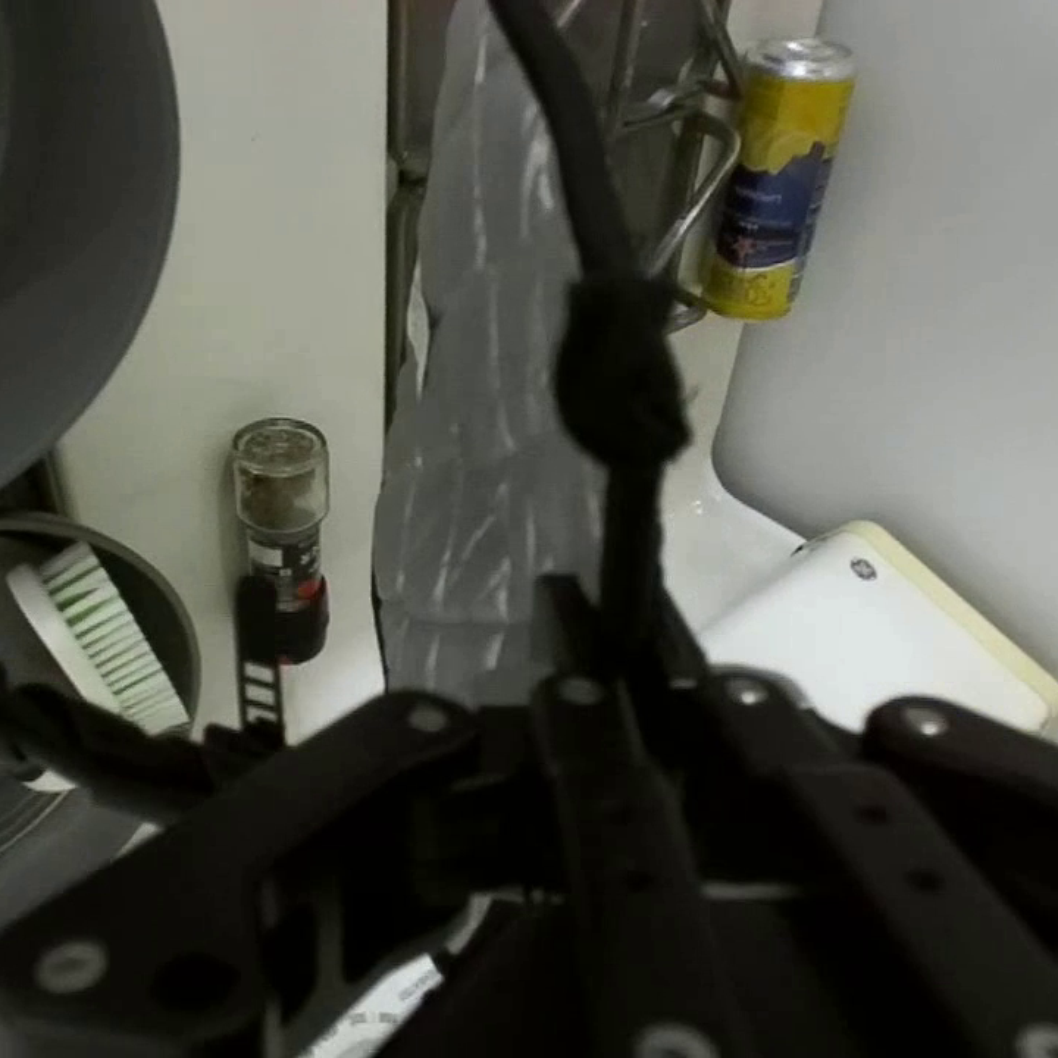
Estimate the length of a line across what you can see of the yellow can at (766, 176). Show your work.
Physical span ~ 5.0 cm
Endpoints: (734, 169), (824, 189)
Apparent span = sqrt((824 - 734)**2 + (189 - 169)**2) = 92 px
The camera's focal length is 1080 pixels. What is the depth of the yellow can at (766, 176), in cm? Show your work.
Depth = focal length * physical span / apparent span = 1080 * 5.0 / 92 = 58.7 cm
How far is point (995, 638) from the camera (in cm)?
65.5
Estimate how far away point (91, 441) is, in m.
0.435
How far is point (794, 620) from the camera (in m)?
0.668
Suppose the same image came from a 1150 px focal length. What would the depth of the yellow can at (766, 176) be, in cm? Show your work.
Depth = focal length * physical span / apparent span = 1150 * 5.0 / 92 = 62.5 cm
